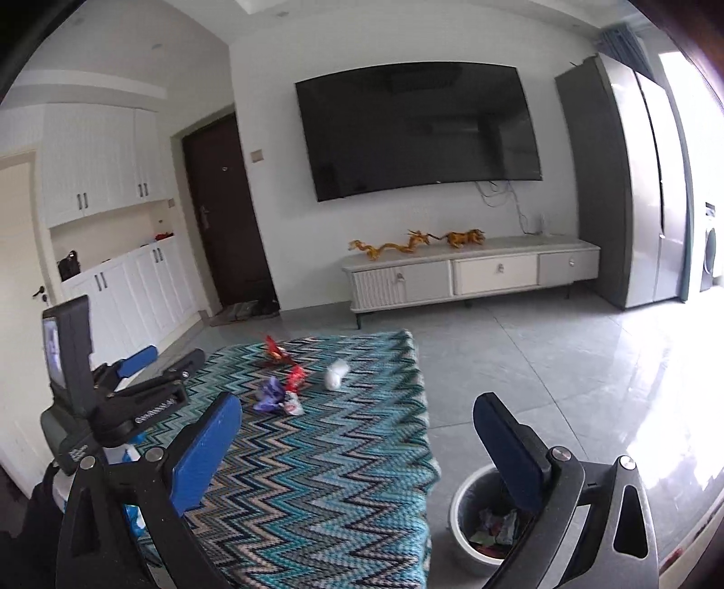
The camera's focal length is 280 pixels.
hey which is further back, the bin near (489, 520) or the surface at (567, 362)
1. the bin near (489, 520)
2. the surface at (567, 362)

2

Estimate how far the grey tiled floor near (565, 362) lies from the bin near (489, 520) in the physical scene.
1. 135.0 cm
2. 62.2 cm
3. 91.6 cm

3

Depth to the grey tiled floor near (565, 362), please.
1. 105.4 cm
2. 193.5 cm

1

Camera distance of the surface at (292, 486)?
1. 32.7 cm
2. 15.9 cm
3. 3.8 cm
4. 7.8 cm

1

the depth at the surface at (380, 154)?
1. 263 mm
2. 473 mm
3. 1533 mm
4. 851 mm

3

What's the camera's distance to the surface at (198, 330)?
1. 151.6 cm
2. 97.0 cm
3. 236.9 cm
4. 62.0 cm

3

